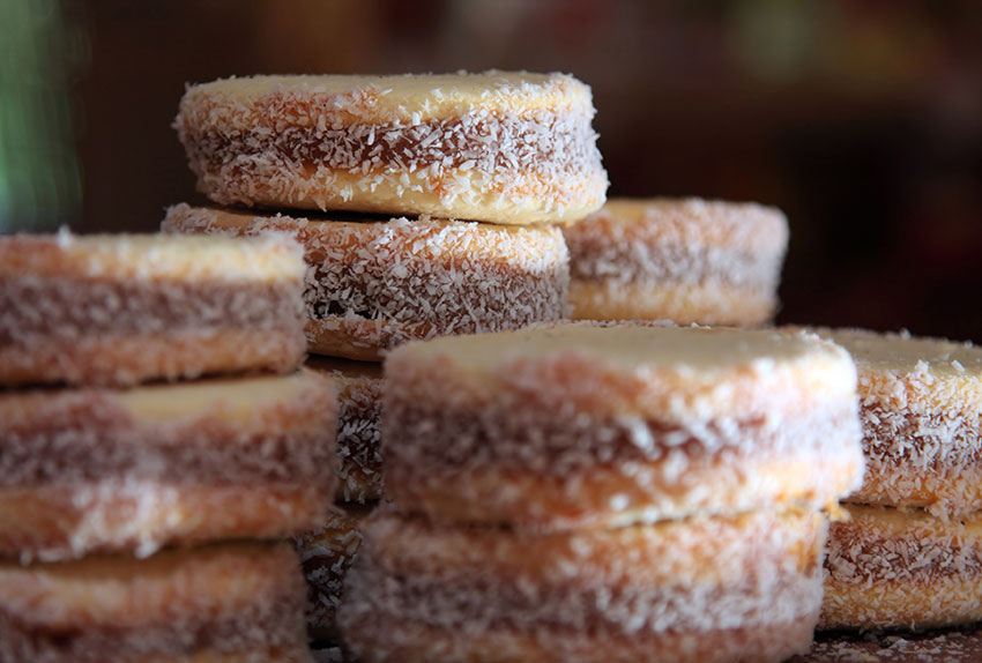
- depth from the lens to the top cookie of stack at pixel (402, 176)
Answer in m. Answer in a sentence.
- The top cookie of stack at pixel (402, 176) lies at roughly 0.232 m from the camera.
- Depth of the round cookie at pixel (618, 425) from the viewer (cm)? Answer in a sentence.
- From where the picture was taken, the round cookie at pixel (618, 425) is about 19.5 cm away.
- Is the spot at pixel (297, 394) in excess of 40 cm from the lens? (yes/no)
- no
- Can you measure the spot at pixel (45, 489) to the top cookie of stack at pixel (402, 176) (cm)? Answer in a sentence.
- The straight-line distance between the spot at pixel (45, 489) and the top cookie of stack at pixel (402, 176) is 6.5 cm.
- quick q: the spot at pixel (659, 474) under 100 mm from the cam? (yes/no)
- no
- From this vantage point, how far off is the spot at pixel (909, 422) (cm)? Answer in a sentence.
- The spot at pixel (909, 422) appears at a camera distance of 23.4 cm.
